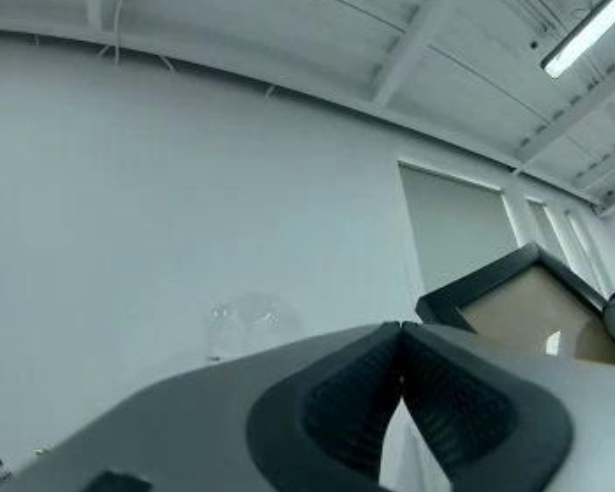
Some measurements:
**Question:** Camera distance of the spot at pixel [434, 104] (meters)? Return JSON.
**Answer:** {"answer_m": 1.757}

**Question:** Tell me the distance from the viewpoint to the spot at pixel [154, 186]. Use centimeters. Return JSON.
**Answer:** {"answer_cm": 122.5}

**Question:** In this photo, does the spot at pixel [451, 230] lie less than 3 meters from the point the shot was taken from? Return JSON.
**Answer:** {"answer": true}

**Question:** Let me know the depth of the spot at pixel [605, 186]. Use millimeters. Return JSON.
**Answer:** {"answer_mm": 2383}

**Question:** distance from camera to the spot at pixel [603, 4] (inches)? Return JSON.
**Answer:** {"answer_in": 18.1}

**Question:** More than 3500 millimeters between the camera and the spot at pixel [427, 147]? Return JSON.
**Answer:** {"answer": false}

